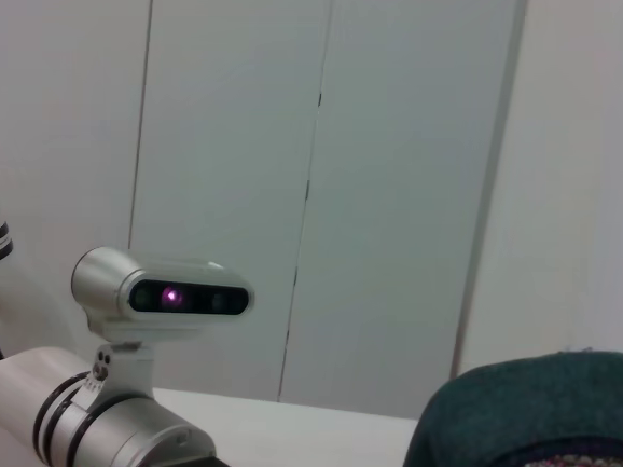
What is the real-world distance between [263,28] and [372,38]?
20.6 cm

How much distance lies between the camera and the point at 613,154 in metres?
0.83

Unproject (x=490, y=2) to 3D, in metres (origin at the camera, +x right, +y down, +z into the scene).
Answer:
(0.328, -0.422, 1.203)

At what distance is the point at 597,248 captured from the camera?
84.4 centimetres

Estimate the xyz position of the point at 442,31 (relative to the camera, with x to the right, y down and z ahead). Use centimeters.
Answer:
(24.3, -37.4, 121.7)

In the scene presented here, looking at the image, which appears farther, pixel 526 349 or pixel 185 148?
pixel 185 148

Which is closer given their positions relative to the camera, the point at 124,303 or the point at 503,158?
the point at 124,303

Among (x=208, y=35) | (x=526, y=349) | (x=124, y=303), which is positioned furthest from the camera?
(x=208, y=35)

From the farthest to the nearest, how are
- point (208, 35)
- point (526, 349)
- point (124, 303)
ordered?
point (208, 35), point (526, 349), point (124, 303)

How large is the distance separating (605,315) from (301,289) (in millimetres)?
624

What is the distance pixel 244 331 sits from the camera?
4.327ft

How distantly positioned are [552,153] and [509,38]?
1.011 ft

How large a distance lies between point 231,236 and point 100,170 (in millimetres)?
287

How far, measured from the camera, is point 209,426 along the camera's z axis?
0.66 metres

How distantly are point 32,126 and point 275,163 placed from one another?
48.2cm

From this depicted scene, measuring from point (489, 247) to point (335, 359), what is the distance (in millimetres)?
378

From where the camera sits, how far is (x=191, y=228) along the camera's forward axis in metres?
1.30

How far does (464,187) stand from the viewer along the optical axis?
4.089ft

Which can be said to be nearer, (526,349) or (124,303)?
(124,303)

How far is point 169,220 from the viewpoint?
1.30 metres

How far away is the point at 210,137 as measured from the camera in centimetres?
127.8

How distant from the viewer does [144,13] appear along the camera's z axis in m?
1.26

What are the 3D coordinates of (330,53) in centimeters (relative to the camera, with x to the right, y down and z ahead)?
(3.6, -34.0, 123.9)
